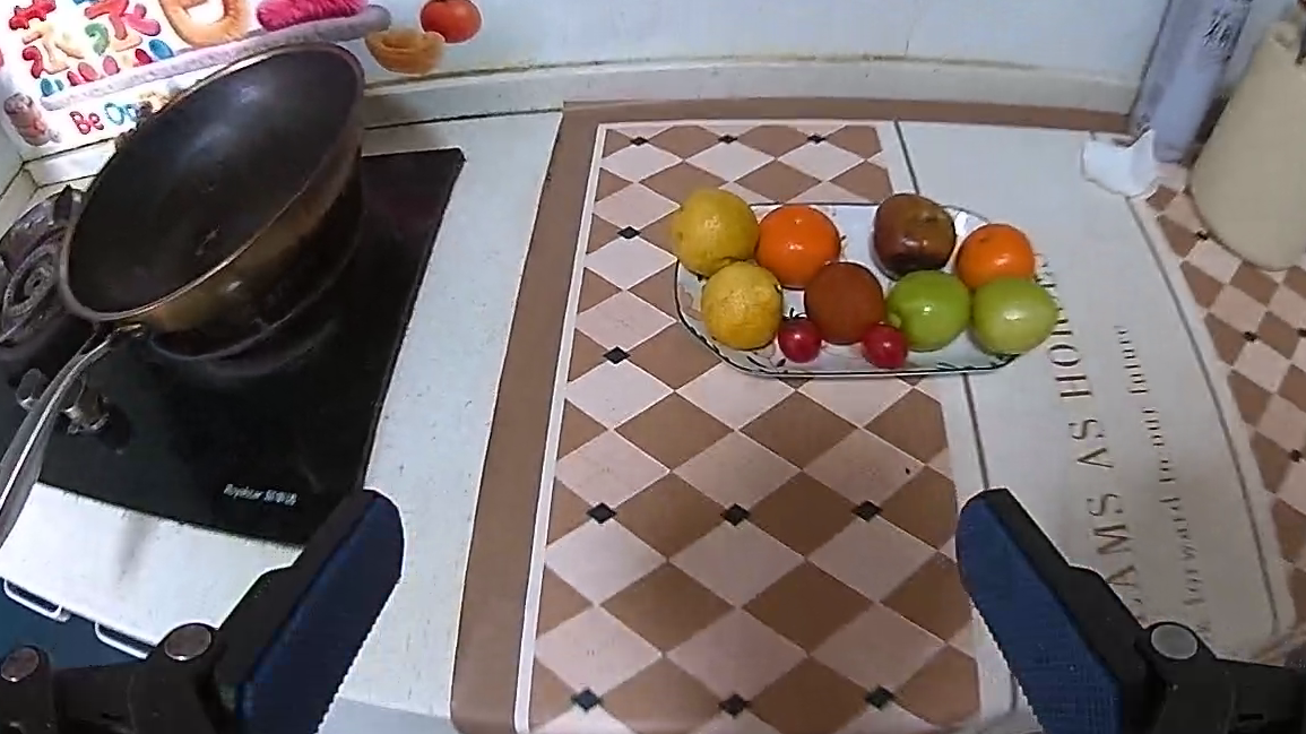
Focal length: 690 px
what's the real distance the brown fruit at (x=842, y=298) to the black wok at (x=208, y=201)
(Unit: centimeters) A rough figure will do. 56 cm.
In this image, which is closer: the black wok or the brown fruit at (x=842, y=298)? The brown fruit.
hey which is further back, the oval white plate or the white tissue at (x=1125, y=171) The white tissue.
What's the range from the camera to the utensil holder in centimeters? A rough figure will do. 46 cm.
